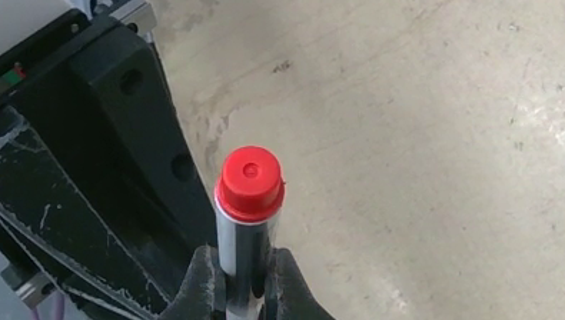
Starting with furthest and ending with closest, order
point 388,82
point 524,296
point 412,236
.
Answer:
1. point 388,82
2. point 412,236
3. point 524,296

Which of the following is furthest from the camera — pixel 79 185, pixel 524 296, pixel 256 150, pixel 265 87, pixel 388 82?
pixel 265 87

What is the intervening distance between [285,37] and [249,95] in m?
0.045

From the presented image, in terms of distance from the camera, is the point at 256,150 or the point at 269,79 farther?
the point at 269,79

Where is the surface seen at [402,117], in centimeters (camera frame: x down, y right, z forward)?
(-2.3, 6.6, 34.7)

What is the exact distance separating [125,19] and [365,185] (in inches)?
7.63

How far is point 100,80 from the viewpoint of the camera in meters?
0.168

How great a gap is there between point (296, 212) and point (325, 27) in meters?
0.122

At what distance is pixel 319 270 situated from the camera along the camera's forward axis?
347mm

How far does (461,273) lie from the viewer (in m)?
0.300

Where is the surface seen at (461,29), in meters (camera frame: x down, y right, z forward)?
(-0.070, 0.096, 0.343)

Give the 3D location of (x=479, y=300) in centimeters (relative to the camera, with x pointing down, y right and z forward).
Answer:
(6.6, 9.1, 28.9)

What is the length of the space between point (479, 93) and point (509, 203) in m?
0.061

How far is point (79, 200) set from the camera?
0.568 ft

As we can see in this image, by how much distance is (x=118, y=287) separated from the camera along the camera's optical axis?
0.181m

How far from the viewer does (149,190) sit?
0.620 ft

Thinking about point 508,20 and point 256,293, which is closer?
point 256,293

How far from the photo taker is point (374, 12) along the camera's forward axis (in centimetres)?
38.4

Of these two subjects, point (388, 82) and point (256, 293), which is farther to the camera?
point (388, 82)

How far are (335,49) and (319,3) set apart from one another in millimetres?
40

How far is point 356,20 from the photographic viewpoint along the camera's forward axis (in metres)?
0.390

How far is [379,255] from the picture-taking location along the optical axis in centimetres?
32.9

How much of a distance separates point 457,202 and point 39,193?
21.2 centimetres
